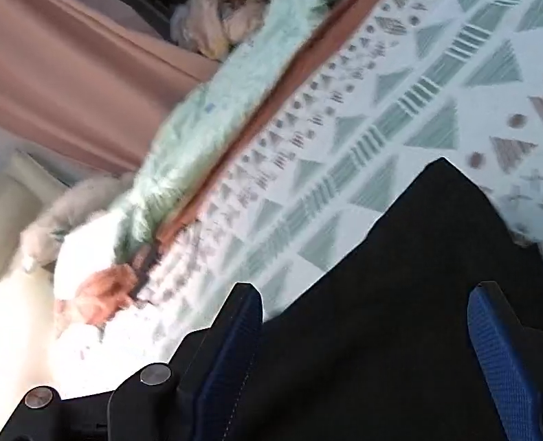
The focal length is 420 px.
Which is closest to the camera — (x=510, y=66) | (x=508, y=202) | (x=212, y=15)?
(x=508, y=202)

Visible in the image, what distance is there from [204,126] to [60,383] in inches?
33.13

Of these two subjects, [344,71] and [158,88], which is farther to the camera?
[158,88]

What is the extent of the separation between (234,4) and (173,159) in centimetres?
57.9

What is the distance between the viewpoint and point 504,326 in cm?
8.2

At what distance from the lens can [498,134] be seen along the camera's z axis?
10.85 inches

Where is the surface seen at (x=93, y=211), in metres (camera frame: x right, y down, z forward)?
(-0.676, -0.020, 1.507)

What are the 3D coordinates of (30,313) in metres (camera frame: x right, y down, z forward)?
(-0.860, 0.333, 1.302)

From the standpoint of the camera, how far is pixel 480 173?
0.891 feet

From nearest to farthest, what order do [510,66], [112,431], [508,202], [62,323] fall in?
[112,431]
[508,202]
[510,66]
[62,323]

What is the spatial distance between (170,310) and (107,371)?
330 mm

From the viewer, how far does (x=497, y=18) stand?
347mm

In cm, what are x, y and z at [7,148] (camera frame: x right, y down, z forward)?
(-125.9, -29.5, 170.4)

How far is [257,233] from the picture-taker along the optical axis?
1.829ft

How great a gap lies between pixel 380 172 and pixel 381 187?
0.80 inches

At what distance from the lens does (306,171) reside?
1.762 ft

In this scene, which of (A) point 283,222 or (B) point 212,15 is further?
(B) point 212,15

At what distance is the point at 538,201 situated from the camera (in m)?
0.21

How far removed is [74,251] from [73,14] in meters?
0.86

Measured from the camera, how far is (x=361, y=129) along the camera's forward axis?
1.550 feet

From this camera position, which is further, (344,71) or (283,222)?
(344,71)

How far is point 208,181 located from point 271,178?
387 millimetres

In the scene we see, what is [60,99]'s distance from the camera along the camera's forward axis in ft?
5.16
